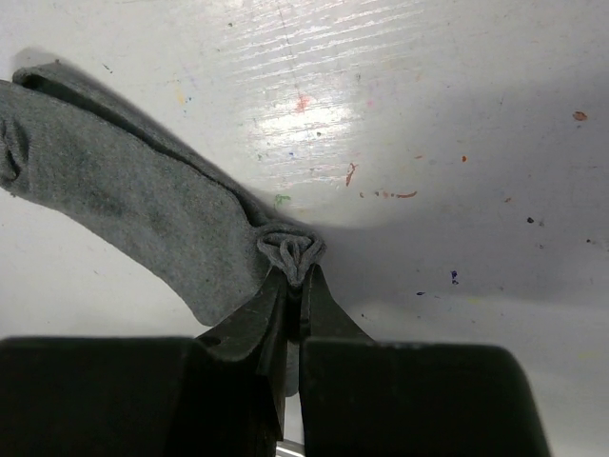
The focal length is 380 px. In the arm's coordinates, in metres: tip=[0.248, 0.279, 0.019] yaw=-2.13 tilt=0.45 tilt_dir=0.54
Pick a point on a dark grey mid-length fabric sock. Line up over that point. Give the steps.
Dark grey mid-length fabric sock: pixel (81, 154)
Going straight down, the gripper lands at: (307, 259)
Gap right in the image ≈ -0.104 m
Gap up in the image ≈ 0.032 m
Image right, in the arm's axes = (cos(yaw), sin(yaw)) = (cos(-2.13), sin(-2.13)) = (-0.531, -0.848)
Image up, in the arm's axes = (-sin(yaw), cos(yaw)) = (0.848, -0.531)
Move = gap right × image right + gap up × image up = -0.104 × (-0.531, -0.848) + 0.032 × (0.848, -0.531) = (0.082, 0.071) m
New position = tip + move = (0.248, 0.279) + (0.082, 0.071) = (0.330, 0.350) m
Length of the move = √(0.082² + 0.071²) = 0.108 m
Lined up before the move (within 0.02 m)? 0.108 ≥ 0.02, so no
